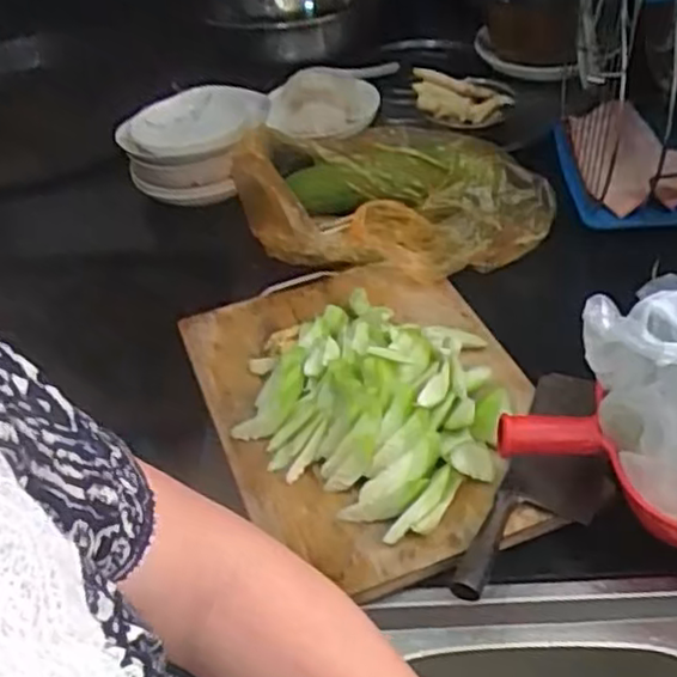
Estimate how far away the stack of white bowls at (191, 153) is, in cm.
99.0
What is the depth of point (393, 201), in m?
0.836
